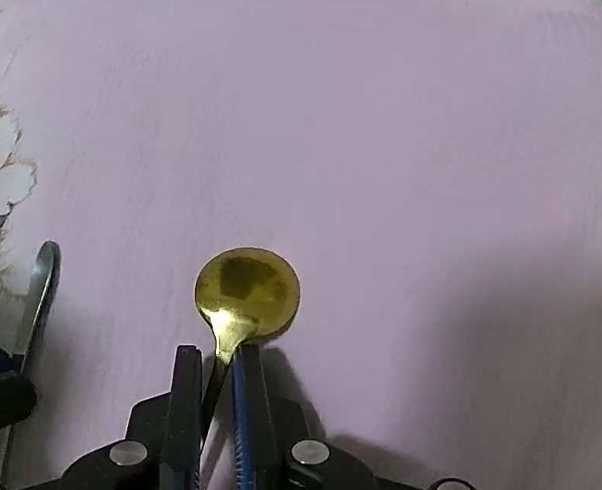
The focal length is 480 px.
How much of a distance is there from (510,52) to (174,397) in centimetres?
13.7

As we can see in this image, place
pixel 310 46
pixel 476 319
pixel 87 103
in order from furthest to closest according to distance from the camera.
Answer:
pixel 87 103 > pixel 310 46 > pixel 476 319

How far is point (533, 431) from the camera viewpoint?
0.096 m

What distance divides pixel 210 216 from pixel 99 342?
2.19 inches

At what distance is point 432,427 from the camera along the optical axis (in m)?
0.105

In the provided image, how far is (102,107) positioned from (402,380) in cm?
15.6

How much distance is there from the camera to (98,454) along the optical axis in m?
0.071

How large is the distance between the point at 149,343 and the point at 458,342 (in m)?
0.089

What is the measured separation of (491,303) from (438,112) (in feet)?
0.190

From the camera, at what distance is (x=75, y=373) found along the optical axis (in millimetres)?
142

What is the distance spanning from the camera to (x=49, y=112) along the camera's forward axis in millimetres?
191

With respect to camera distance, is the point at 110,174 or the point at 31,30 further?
the point at 31,30

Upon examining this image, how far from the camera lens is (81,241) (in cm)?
16.0

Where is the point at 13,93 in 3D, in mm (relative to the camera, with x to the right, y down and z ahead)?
(-148, -81, 207)

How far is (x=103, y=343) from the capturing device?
0.142 meters

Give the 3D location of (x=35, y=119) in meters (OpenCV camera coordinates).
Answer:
(-0.123, -0.060, 0.193)

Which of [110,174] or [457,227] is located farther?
[110,174]

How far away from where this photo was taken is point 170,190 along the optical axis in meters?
0.154

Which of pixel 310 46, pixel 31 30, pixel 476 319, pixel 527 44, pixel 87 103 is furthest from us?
pixel 31 30

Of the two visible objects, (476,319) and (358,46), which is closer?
(476,319)

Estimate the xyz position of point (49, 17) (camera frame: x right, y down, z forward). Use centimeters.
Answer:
(-13.6, -13.1, 21.9)

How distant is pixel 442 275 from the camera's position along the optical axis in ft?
0.383

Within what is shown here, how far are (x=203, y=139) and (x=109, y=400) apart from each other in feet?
0.303
